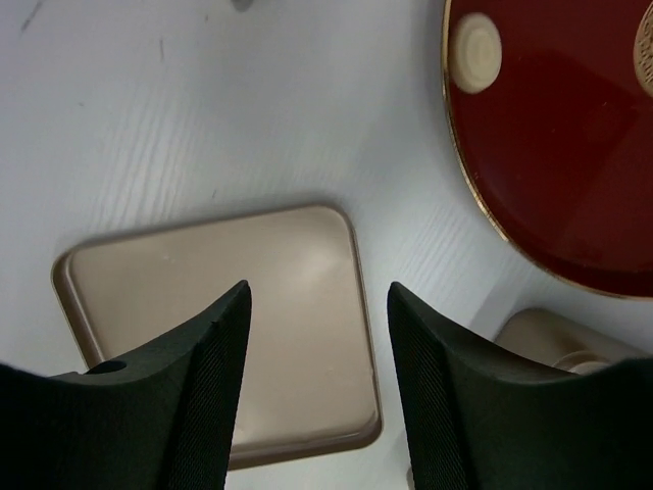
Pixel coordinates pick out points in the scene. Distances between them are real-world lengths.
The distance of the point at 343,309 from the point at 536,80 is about eighteen centimetres.
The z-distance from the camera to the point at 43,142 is twenty-three centimetres.
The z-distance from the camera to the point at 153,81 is twenty-two centimetres.
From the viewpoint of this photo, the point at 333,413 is twenty-nine centimetres away.
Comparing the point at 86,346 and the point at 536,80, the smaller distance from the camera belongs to the point at 536,80.
